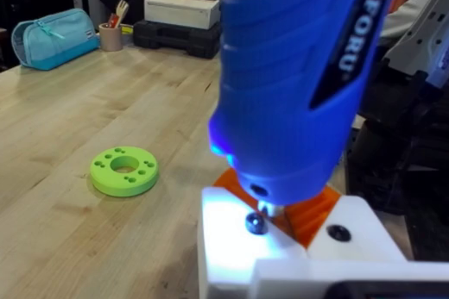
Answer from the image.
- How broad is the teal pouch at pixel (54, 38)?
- About 10.7 centimeters across.
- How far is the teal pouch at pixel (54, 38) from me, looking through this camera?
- The camera is 68.7 centimeters from the teal pouch at pixel (54, 38).
